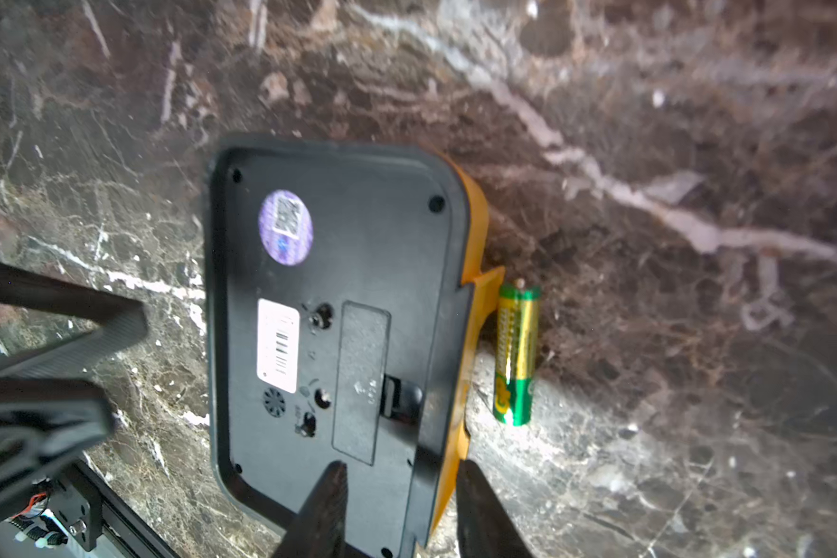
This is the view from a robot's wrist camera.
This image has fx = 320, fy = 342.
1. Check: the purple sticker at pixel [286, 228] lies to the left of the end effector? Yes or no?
Yes.
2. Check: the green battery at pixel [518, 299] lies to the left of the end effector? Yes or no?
No.
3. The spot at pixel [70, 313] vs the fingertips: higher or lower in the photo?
Higher.
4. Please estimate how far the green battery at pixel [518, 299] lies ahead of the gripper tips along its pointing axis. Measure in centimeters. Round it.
About 3 centimeters.
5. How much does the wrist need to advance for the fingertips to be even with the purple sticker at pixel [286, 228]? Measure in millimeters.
About 45 millimeters.
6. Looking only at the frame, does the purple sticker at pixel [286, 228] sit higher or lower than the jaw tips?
Higher.
